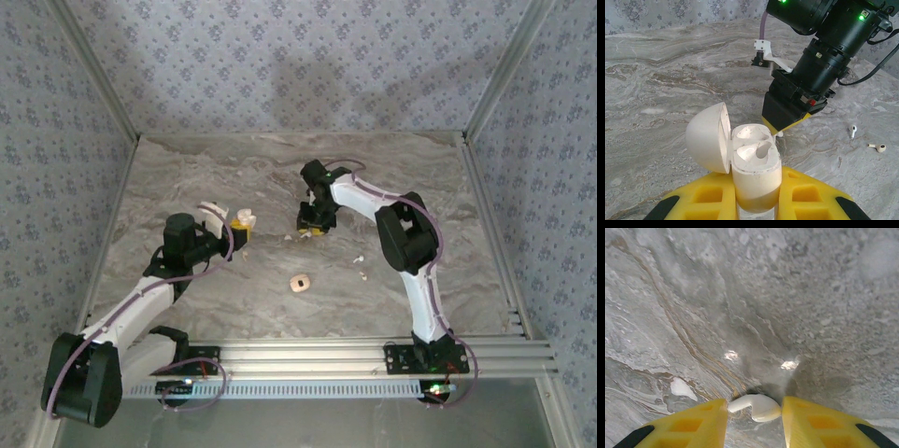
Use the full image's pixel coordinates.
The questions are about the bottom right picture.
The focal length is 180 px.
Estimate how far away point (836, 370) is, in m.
0.08
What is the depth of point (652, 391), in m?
0.14
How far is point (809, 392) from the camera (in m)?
0.09
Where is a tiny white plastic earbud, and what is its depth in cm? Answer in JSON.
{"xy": [757, 406], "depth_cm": 9.7}
